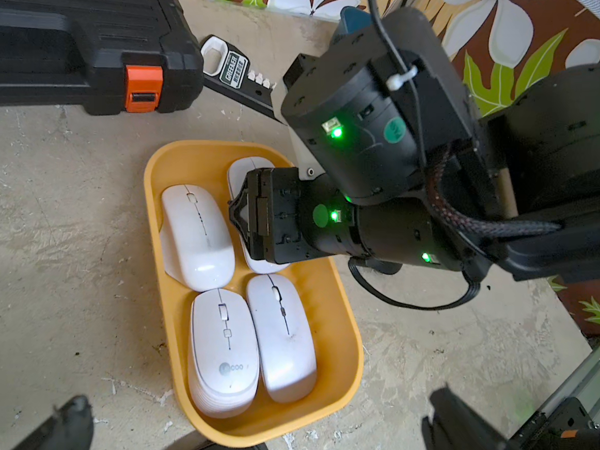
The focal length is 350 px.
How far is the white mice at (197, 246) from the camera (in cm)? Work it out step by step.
True size ≈ 10.4 cm
Endpoints: (188, 185), (204, 290)
Size in the image = sqrt((204 - 188)^2 + (290 - 185)^2) = 106 px
Distance = focal length * true size / size in the image = 350 * 10.4 / 106 = 34.3 cm
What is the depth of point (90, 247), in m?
0.31
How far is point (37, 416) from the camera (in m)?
0.24
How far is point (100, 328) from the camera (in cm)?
28.7
